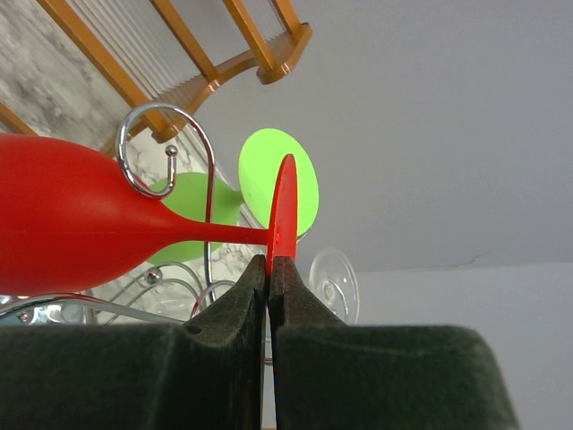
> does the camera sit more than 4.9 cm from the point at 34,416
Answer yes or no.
No
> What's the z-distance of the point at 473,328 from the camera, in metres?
0.565 m
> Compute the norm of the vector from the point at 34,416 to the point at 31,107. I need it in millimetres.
509 mm
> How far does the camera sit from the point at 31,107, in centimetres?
42.1 cm
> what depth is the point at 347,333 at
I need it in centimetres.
3.4 cm
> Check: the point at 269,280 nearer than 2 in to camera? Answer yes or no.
No
